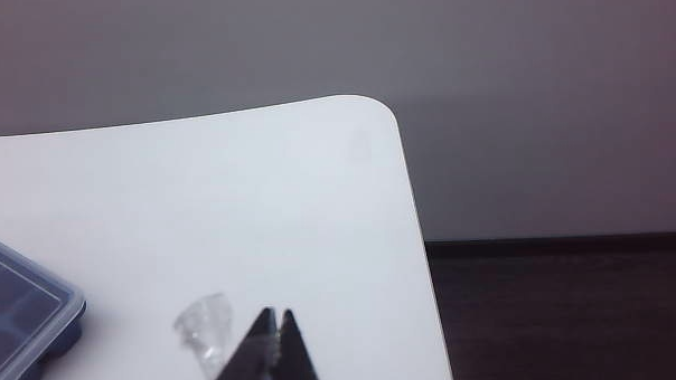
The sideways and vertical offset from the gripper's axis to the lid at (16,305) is 17.2 centimetres to the left and 16.4 centimetres down.
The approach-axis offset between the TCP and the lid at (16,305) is 13.0 centimetres.
